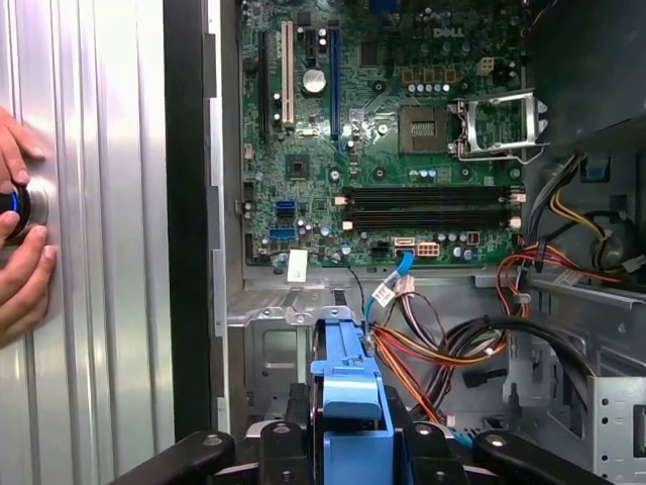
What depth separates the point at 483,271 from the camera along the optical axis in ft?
1.174

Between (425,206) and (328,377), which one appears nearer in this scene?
(328,377)

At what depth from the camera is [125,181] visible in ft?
1.214

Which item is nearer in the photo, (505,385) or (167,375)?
(505,385)

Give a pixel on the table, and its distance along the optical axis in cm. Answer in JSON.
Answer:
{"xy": [101, 152], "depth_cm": 36.9}

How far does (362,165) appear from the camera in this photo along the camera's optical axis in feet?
1.139

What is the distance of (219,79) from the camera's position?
0.654 ft

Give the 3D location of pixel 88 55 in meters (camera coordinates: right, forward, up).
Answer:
(-0.218, 0.366, 0.178)

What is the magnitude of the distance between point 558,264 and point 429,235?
0.101 meters

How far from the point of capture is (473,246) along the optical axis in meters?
0.347

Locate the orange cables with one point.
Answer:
(443,360)

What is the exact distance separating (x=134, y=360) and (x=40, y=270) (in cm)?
11.6

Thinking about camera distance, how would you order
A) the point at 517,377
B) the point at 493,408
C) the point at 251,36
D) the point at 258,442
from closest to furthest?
the point at 258,442
the point at 517,377
the point at 251,36
the point at 493,408

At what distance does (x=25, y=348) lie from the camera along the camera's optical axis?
0.376 m

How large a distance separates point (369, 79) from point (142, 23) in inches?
8.52

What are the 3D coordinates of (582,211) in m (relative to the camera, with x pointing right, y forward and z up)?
(0.234, 0.355, 0.032)

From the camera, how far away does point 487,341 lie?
32.7cm

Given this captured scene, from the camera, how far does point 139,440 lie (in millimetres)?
378
